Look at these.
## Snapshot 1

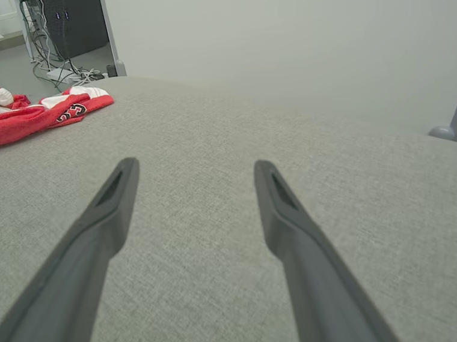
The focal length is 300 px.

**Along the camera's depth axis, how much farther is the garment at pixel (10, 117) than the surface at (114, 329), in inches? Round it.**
6

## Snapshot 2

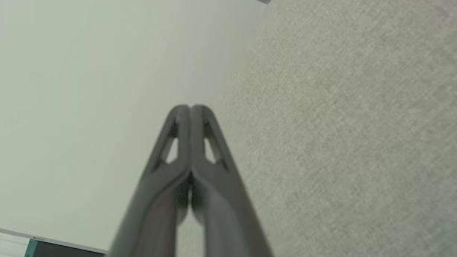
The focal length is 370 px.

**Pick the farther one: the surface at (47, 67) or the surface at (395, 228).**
surface at (47, 67)

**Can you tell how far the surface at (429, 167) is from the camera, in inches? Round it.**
6

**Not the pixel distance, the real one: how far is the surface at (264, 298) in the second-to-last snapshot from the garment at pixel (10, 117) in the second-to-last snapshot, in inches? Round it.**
14

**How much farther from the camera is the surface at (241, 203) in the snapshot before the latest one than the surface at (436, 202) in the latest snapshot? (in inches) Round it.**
3

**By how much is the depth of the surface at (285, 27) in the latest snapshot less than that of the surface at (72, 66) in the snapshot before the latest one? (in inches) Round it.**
56

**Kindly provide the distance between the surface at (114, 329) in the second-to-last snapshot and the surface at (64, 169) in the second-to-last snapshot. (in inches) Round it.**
7

